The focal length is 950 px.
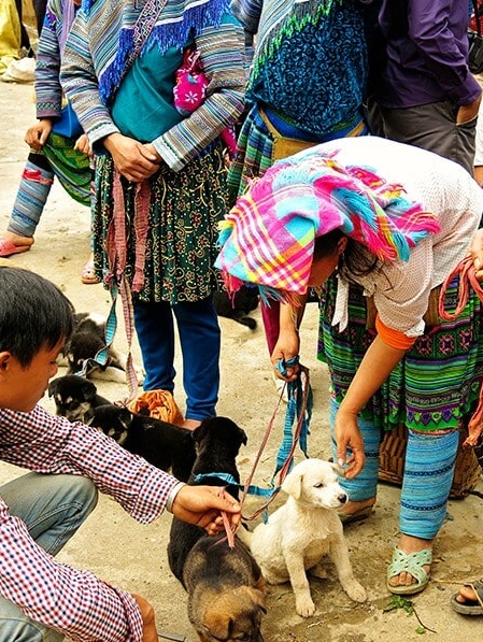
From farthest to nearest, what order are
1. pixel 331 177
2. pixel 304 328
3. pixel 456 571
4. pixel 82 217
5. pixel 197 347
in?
1. pixel 82 217
2. pixel 304 328
3. pixel 197 347
4. pixel 456 571
5. pixel 331 177

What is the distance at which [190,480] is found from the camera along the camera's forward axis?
351 cm

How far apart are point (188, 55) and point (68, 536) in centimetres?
179

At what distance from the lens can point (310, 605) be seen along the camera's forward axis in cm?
310

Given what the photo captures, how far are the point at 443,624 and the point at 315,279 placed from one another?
1299mm

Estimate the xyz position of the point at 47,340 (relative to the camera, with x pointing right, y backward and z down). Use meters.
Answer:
(-0.48, -2.33, 0.05)

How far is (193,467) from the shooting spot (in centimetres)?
366

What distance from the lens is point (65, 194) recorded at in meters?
7.31

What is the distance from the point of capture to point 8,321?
2.24 metres

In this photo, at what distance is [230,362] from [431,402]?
6.03 feet

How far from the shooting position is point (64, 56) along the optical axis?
12.4ft

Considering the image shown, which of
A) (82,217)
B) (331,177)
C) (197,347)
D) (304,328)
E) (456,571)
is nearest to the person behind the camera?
(331,177)

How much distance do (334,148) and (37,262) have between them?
12.0ft

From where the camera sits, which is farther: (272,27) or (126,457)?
(272,27)

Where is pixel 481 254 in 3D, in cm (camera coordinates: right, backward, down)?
(68, -266, -19)

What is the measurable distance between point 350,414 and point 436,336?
368mm

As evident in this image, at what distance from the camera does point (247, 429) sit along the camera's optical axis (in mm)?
4190

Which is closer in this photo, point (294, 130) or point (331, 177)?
point (331, 177)

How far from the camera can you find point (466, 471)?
3.58 meters

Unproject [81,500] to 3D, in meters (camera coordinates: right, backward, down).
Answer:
(-0.47, -2.80, 0.53)

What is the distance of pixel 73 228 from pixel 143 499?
4173mm

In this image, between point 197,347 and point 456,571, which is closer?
point 456,571

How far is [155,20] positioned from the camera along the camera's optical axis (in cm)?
345
